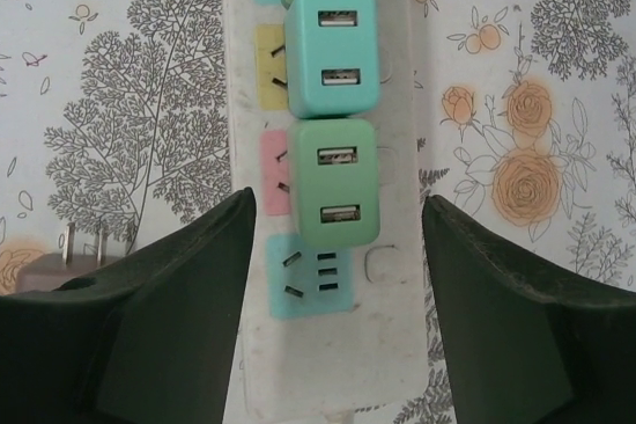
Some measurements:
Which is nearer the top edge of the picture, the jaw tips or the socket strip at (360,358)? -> the jaw tips
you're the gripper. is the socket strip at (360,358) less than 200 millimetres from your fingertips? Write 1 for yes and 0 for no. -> 1
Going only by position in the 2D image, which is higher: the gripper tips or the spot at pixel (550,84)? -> the spot at pixel (550,84)
